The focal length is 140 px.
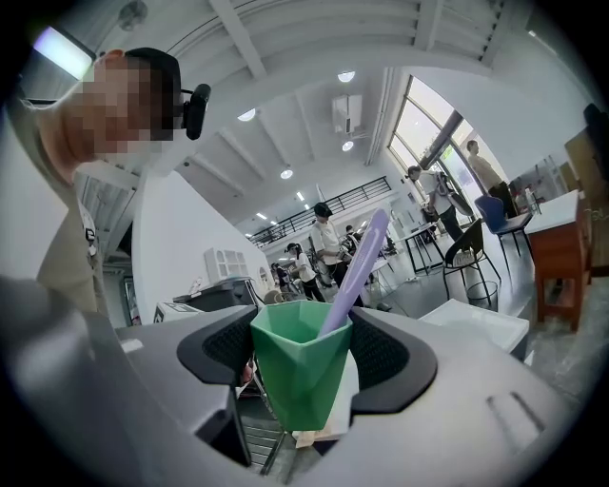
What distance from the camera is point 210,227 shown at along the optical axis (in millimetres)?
2915

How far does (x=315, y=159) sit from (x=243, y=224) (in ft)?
16.279

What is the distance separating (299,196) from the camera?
6889 mm

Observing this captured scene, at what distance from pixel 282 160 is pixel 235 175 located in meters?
2.118

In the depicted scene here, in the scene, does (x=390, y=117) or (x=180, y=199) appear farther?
(x=390, y=117)

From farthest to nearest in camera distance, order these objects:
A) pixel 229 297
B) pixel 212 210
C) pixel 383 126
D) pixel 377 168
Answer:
pixel 377 168
pixel 383 126
pixel 212 210
pixel 229 297

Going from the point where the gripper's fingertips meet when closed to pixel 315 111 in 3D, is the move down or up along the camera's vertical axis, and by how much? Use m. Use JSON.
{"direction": "up", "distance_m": 4.519}

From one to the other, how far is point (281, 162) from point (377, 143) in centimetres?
412.4

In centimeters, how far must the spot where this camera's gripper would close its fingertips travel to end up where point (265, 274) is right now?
450.4

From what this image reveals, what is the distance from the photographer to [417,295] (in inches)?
62.01

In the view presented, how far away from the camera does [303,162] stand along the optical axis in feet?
20.420

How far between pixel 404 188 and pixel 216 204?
831.0 centimetres

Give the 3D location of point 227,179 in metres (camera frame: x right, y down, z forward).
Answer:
(-3.207, -2.550, 5.353)

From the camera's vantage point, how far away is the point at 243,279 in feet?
4.411

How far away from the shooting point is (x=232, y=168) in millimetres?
5155

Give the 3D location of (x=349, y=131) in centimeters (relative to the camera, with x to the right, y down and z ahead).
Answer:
(150.2, -365.3, 407.3)

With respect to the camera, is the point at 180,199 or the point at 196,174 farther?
the point at 196,174

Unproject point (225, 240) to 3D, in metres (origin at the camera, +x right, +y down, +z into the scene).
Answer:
(-1.937, -0.006, 3.295)

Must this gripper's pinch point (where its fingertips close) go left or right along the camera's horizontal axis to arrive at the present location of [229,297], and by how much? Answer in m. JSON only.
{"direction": "left", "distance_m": 0.619}

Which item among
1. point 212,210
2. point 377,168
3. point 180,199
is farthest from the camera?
point 377,168

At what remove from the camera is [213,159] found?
4.390m

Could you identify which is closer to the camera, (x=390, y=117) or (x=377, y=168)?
(x=390, y=117)

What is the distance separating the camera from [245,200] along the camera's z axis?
6.873m

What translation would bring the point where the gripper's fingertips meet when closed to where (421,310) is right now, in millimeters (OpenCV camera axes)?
(1265, 708, 1121)

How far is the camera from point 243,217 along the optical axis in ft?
23.120

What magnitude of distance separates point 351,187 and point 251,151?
461.1cm

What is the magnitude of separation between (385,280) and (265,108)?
582.9cm
